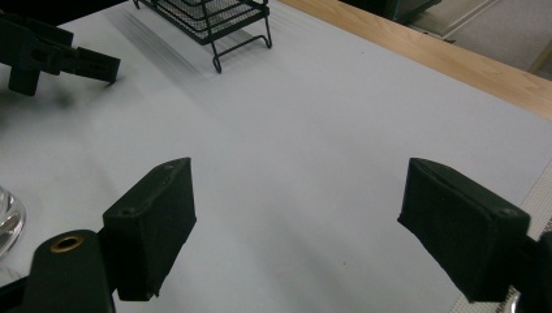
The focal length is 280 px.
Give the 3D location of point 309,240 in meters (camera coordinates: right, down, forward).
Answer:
(0.020, 0.050, 0.168)

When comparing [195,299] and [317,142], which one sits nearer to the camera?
[195,299]

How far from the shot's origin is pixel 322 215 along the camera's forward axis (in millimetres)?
177

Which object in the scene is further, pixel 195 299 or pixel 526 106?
pixel 526 106

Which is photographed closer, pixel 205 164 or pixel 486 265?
pixel 486 265

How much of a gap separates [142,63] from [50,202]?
0.163 meters

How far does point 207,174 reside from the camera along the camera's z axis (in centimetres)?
20.1

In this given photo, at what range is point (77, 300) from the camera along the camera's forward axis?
47 millimetres

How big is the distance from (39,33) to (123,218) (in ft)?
1.020

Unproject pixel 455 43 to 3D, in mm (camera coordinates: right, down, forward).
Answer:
(896, -560, 1401)

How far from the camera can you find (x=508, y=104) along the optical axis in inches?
8.92

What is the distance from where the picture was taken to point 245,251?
0.166m

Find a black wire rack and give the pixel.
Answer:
[208, 20]

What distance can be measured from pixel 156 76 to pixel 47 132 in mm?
104

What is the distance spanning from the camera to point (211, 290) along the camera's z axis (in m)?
0.154

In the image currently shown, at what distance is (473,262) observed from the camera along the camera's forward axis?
67mm

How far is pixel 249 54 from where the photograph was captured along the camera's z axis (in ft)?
0.953

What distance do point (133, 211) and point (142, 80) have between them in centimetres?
24.6
